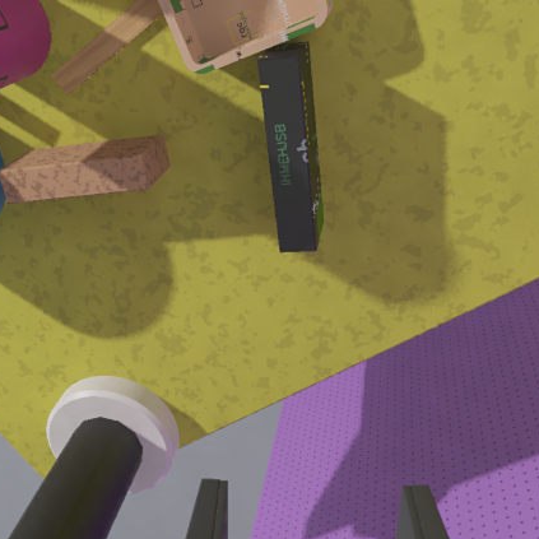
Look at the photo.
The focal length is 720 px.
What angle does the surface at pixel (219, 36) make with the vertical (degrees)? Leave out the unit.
90

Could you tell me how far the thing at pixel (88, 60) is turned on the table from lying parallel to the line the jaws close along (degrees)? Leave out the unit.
38

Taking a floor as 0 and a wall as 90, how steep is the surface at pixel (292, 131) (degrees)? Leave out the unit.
0

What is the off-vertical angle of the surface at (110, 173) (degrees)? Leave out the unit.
90

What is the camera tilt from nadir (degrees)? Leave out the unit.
27

